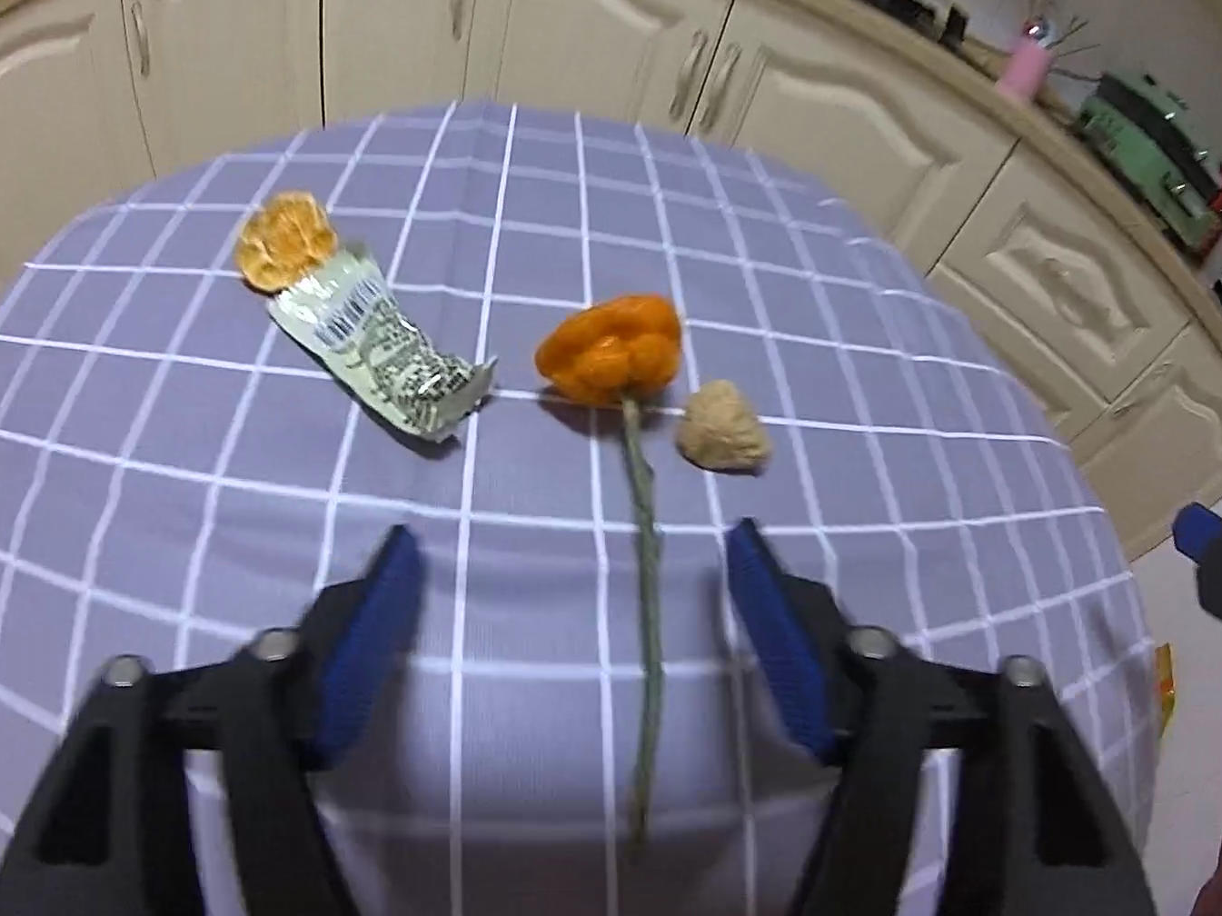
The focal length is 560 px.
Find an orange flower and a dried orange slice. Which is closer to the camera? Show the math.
Orange flower: pixel (613, 350), depth ≈ 13.9 cm
Dried orange slice: pixel (285, 239), depth ≈ 16.7 cm
Comparison: 13.9 < 16.7
Closer: orange flower
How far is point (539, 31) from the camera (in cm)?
72.7
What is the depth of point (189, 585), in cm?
10.7
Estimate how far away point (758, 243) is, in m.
0.229
